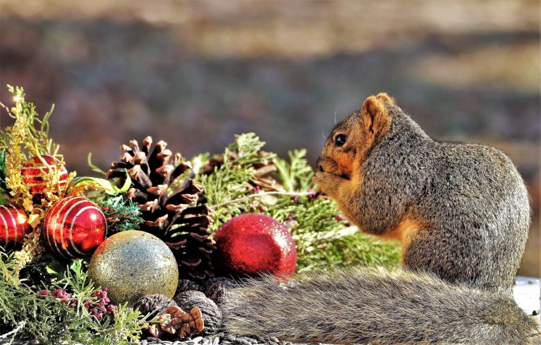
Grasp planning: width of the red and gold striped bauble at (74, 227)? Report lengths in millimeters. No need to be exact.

A grasp on the red and gold striped bauble at (74, 227) requires a jaw opening of about 40 mm.

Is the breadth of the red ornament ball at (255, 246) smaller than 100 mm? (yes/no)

Yes.

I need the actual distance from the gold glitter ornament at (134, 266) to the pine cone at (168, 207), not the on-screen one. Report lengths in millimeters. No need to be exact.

The 3D distance between the gold glitter ornament at (134, 266) and the pine cone at (168, 207) comes to 71 mm.

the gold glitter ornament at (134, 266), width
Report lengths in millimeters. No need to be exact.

From the image, the width of the gold glitter ornament at (134, 266) is estimated at 54 mm.

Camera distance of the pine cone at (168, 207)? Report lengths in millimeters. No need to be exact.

From the viewpoint of this photo, the pine cone at (168, 207) is 579 mm away.

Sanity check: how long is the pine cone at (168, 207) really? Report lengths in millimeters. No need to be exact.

The longest side of the pine cone at (168, 207) is approximately 110 mm.

